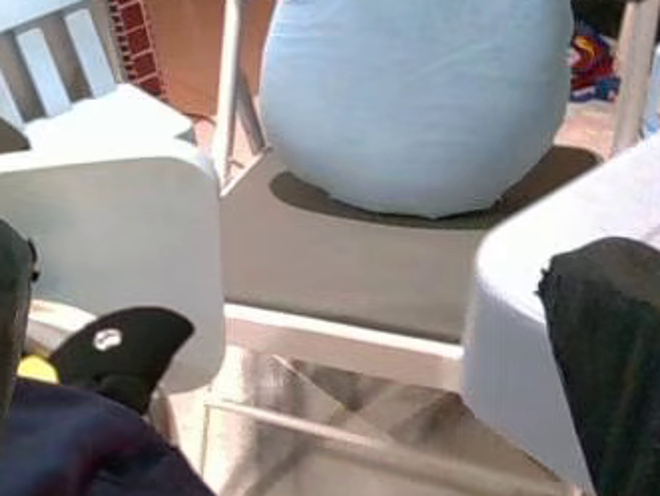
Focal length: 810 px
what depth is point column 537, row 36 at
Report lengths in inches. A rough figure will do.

29 inches

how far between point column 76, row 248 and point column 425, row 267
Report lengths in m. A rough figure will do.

0.34 metres

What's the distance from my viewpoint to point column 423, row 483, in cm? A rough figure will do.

104 centimetres

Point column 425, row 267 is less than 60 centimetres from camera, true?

no

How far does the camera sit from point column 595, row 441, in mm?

95 millimetres

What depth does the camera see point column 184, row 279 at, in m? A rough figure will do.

0.53 metres

